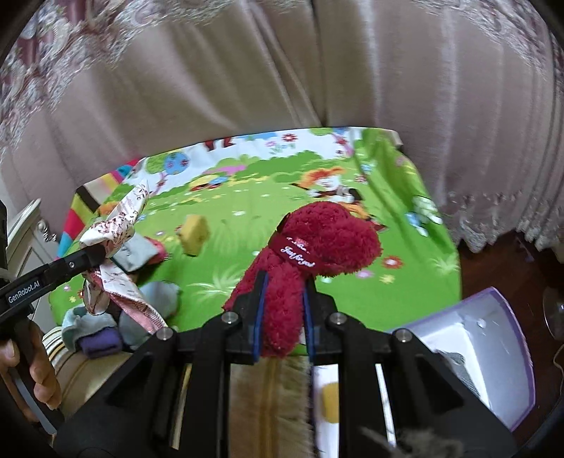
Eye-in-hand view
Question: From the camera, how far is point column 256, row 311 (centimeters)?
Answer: Around 8.4 cm.

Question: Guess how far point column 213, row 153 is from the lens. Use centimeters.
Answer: Point column 213, row 153 sits about 65.8 cm away.

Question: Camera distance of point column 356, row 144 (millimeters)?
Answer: Somewhere near 542 mm.

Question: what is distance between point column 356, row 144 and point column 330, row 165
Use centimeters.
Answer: 9.5 cm

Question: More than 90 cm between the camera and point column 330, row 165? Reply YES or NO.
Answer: NO

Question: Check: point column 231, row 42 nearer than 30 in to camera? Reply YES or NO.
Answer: YES

